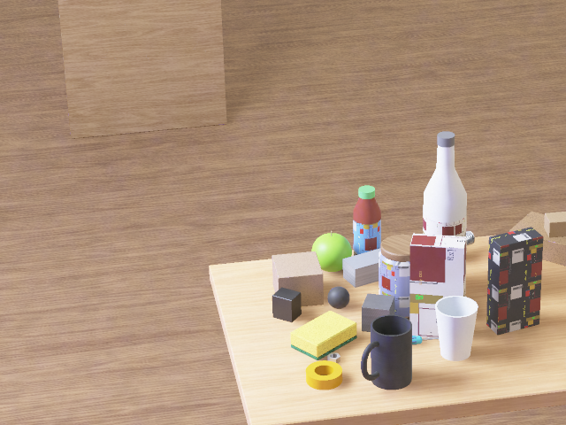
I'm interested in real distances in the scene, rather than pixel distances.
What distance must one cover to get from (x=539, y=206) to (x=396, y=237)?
2437 mm

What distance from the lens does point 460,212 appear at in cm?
301.0

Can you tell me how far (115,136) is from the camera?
5932mm

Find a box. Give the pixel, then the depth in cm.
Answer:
(434, 278), 290.1 cm

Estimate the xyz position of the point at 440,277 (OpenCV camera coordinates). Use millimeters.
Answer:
(265, 109, 2898)

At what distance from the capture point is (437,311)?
2.86 m

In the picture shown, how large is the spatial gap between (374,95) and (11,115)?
4.252 ft

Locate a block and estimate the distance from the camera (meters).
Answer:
[286,305], 3.005 meters

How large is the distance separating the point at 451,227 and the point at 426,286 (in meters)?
0.15

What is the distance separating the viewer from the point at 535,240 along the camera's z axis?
9.527ft

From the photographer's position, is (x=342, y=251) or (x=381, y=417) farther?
(x=342, y=251)

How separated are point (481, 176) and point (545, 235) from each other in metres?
2.40

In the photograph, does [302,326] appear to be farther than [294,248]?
No

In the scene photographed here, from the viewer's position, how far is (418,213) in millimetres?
5357

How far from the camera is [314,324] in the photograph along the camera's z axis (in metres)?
2.95

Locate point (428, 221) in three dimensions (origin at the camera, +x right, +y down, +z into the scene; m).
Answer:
(0.255, 0.016, 3.027)

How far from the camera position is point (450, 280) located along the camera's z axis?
2.90m

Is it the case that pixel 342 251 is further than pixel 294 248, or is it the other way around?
pixel 294 248

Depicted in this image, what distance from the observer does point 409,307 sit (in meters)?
2.94
